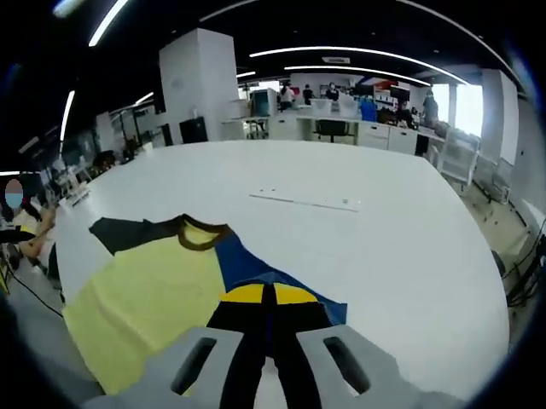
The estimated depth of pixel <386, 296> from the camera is 21 cm.
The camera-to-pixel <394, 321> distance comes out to 17 cm.
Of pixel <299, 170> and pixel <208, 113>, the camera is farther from pixel <208, 113>.
